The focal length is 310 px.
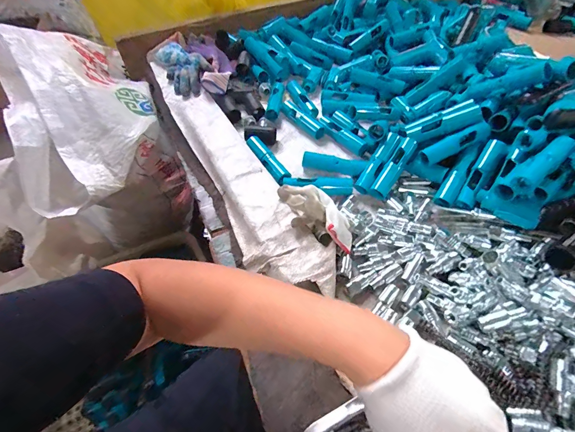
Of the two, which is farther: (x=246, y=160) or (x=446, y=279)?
(x=246, y=160)

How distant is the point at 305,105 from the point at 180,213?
1.472 ft

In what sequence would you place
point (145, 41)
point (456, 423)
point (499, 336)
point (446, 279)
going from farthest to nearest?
point (145, 41) → point (446, 279) → point (499, 336) → point (456, 423)

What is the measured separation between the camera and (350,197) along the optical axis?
1.749ft

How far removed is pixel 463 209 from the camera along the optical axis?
20.10 inches

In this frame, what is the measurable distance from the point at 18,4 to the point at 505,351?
2.604m

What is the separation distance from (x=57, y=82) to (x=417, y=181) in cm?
66.5

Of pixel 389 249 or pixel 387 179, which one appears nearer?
pixel 389 249

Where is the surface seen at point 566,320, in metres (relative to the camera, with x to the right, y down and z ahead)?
(0.319, 0.119, 0.356)

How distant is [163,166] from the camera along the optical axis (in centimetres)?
70.3

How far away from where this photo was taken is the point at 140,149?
61.2 cm

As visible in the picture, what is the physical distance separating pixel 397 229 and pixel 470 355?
19.5cm

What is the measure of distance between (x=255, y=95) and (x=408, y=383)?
0.693m

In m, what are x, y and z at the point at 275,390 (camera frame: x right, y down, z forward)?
(-0.014, 0.204, 0.365)

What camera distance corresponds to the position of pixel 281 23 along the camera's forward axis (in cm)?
81.6

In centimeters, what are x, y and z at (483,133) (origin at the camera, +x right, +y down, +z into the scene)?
(32.9, -13.9, 52.6)

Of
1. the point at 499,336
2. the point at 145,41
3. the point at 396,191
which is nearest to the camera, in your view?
the point at 499,336

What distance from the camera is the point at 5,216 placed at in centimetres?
69.9

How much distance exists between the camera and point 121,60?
2.709ft

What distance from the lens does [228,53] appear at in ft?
2.636

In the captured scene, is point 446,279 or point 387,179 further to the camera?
point 387,179

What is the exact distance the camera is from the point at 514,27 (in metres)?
0.920

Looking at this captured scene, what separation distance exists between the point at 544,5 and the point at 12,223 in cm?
152.0
